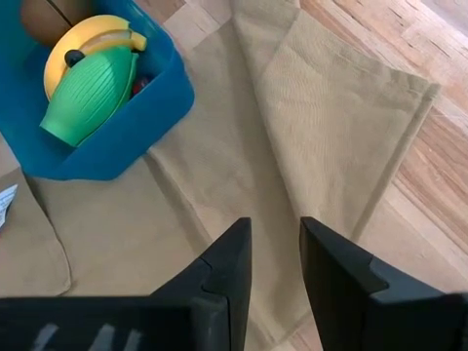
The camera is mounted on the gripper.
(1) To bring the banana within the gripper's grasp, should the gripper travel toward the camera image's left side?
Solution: yes
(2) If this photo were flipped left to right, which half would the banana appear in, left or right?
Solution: right
